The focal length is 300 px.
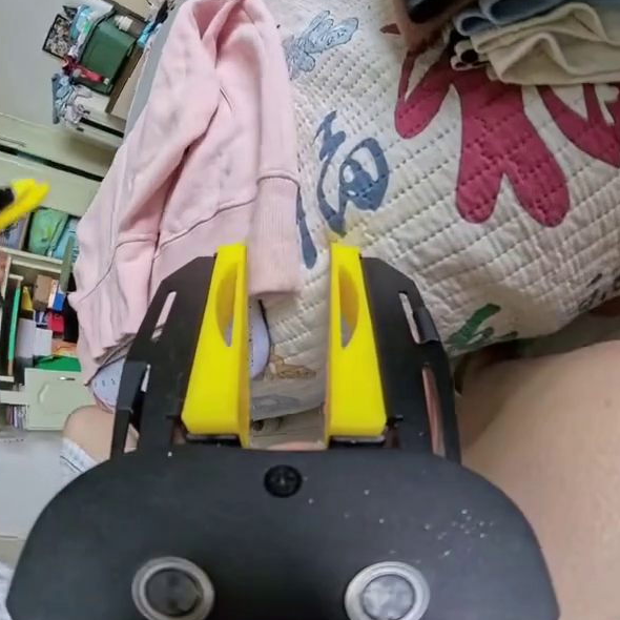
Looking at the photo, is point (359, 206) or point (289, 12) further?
point (289, 12)

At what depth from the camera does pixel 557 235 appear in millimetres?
125

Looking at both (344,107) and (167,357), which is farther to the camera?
(344,107)

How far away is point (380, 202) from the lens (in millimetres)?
164

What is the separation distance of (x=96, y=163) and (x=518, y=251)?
3.27m

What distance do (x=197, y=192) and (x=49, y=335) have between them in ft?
8.76

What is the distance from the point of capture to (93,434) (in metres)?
0.51

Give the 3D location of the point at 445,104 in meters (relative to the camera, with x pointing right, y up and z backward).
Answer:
(0.081, 0.115, -0.137)

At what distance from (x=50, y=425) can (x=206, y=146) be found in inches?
96.33

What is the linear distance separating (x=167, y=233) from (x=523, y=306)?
1.010ft

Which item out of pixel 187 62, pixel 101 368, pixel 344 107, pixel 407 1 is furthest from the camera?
pixel 101 368

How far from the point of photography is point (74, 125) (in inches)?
58.73

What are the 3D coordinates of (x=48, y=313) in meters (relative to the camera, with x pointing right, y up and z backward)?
(-2.197, -0.129, -1.954)

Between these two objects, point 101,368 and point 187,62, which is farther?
point 101,368

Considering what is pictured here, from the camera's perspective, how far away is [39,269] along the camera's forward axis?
1759 mm

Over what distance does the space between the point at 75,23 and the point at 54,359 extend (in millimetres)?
2569

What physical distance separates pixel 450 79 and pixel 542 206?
9.3 cm

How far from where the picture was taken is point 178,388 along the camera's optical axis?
7.0cm

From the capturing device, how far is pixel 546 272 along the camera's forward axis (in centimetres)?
13.8

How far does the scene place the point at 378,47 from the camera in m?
0.16

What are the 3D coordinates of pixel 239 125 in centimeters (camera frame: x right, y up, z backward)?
(-6.8, 17.7, -24.8)

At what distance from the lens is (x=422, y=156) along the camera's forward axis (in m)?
0.15

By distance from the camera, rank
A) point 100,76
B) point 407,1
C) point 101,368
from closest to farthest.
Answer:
point 407,1 < point 101,368 < point 100,76
